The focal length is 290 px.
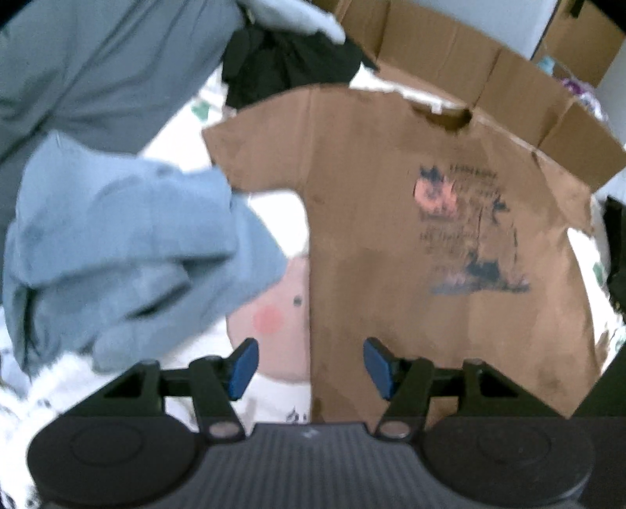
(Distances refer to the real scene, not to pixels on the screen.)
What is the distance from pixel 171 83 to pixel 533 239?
2.335ft

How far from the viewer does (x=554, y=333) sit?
0.34 meters

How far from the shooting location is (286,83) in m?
0.45

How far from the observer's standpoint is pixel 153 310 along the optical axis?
10.59 inches

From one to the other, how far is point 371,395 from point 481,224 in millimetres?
313

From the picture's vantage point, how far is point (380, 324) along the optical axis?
0.33 meters

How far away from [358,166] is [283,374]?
1.043 ft

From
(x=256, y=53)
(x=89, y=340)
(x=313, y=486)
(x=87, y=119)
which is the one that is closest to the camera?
(x=313, y=486)

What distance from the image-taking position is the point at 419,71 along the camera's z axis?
62.4 cm

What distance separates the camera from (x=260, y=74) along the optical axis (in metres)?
0.45

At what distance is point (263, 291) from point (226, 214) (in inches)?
4.03

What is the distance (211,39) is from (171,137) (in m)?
0.21

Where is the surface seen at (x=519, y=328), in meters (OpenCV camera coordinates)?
(0.306, 0.088, 0.336)

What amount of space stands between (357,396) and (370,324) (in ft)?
0.28

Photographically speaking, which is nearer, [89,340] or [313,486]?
[313,486]

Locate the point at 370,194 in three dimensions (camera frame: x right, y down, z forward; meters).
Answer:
(0.087, -0.107, 0.407)

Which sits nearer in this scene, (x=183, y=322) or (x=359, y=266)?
(x=183, y=322)

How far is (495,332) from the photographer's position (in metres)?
0.33

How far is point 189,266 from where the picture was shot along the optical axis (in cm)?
31.7

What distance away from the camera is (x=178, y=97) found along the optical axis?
0.44m

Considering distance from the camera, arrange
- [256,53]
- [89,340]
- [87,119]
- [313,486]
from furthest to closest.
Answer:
[256,53], [87,119], [89,340], [313,486]

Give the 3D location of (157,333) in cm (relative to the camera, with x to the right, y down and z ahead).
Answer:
(-15.7, 6.7, 26.1)

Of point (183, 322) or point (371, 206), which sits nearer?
point (183, 322)
